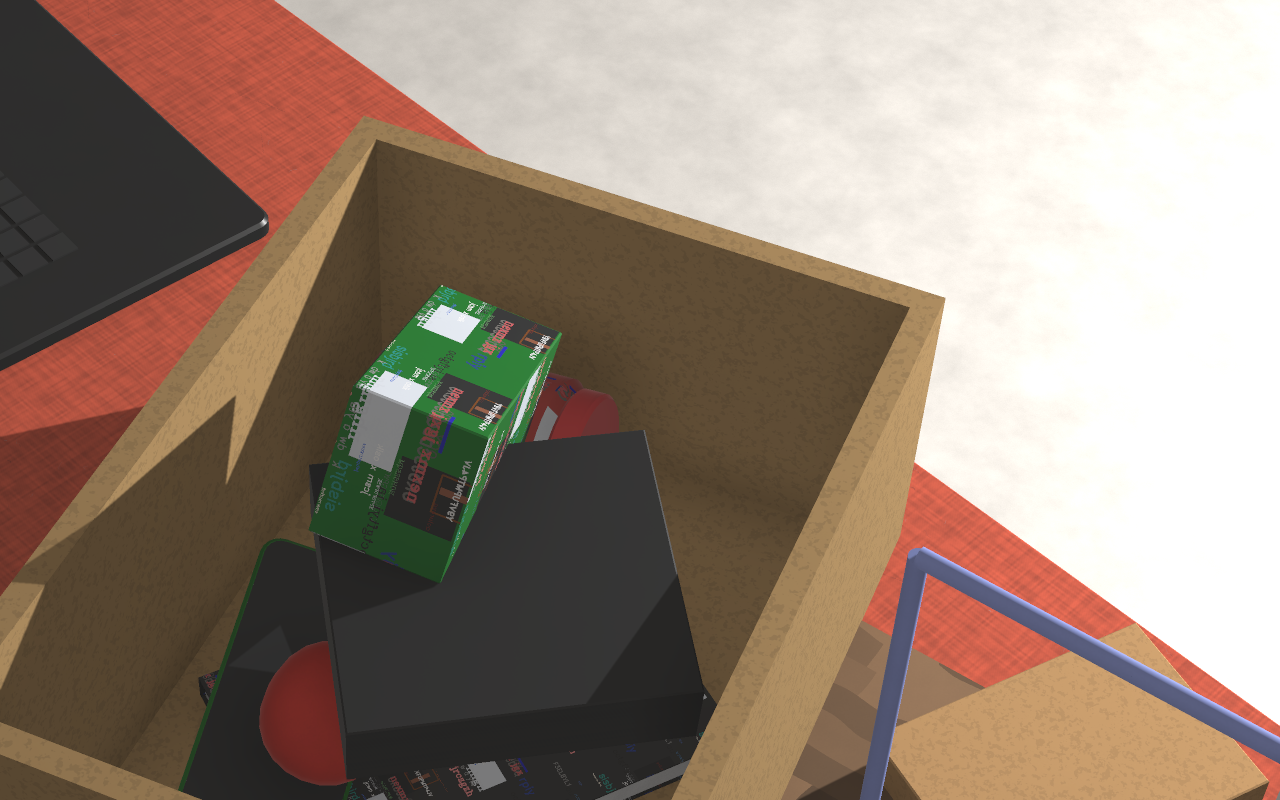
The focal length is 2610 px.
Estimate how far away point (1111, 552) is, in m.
2.233
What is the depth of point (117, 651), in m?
1.162
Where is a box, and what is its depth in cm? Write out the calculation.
Pixel: (518, 621)
Endpoints: (326, 626), (678, 579)
Size in the image = √((678 − 326)² + (626 − 579)²) = 355 px
True size ≈ 15.2 cm
Distance from the camera = focal length × true size / size in the image = 2610 × 15.2 / 355 = 111.8 cm
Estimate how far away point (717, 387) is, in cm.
129.3
